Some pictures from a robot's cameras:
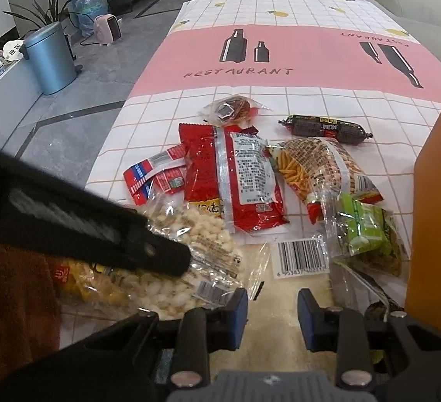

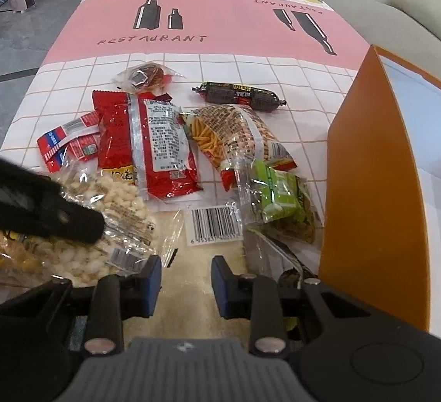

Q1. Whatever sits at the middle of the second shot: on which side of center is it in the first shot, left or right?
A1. Right.

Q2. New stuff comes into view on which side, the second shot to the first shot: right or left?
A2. Left.

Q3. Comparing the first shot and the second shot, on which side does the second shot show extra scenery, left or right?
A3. Right.

